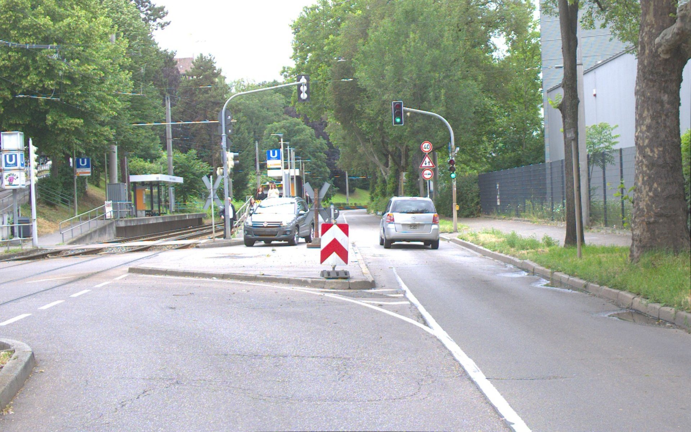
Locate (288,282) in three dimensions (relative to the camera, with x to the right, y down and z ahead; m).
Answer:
(-0.99, 1.27, 22.36)

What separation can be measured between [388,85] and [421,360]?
5750cm

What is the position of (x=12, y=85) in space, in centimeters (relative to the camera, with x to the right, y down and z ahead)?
(-1545, -583, 5749)

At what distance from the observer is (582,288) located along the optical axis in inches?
868

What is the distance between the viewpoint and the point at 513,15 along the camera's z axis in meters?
72.8

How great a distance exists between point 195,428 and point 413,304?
34.2 ft

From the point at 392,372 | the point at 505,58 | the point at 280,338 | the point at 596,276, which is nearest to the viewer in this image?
the point at 392,372

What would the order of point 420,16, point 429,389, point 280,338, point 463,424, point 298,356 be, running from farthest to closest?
point 420,16
point 280,338
point 298,356
point 429,389
point 463,424

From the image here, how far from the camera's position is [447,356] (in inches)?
479

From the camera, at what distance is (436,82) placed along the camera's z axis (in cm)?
6645

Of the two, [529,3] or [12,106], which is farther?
[529,3]

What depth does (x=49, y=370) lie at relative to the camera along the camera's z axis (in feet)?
35.8

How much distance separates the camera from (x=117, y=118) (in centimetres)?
6079

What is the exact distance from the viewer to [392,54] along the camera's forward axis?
67.5 metres

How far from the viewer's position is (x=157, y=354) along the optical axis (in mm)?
12092

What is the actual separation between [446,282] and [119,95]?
39.7 metres

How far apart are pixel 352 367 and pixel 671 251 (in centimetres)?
906

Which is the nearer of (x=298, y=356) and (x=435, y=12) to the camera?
(x=298, y=356)

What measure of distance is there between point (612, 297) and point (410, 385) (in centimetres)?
988

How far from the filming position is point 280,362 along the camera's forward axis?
1165cm

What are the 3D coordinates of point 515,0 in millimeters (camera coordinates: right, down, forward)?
(10334, -12548, 73724)

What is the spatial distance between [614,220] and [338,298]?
2351 centimetres

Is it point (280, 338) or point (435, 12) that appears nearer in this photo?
point (280, 338)
